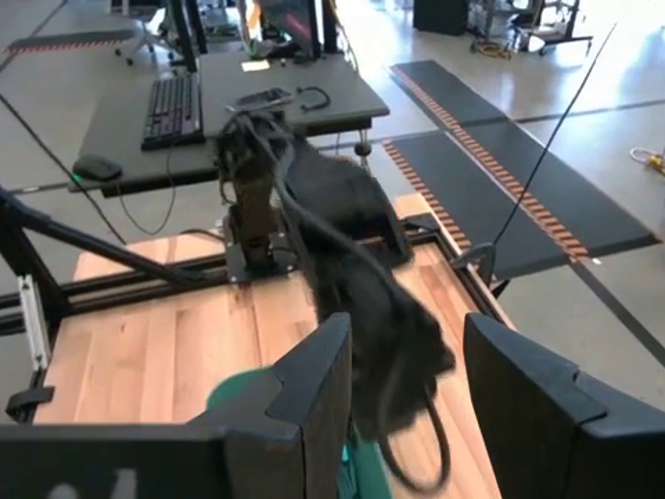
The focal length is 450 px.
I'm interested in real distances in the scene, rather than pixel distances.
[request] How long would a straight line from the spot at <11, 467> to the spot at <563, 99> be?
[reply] About 417.1 cm.
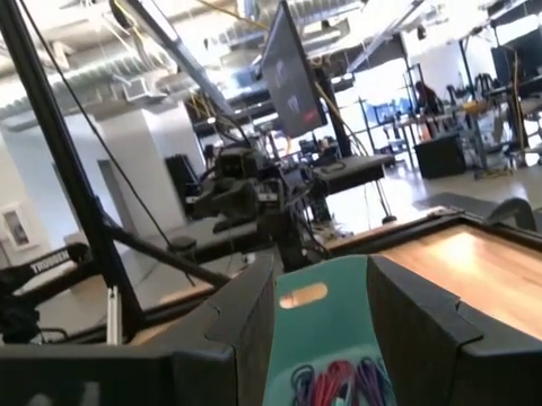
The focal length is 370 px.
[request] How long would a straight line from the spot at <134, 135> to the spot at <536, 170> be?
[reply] About 541.1 cm.
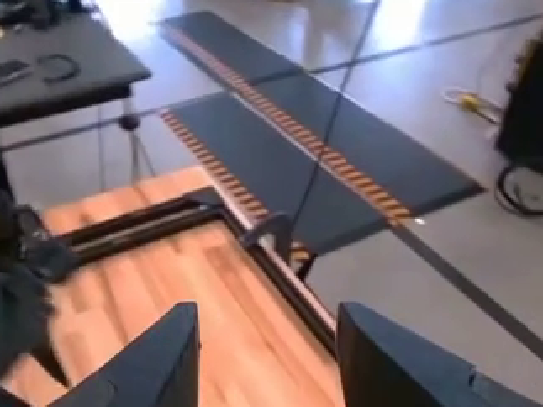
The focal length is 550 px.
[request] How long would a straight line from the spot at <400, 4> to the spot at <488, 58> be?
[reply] About 114.5 cm.
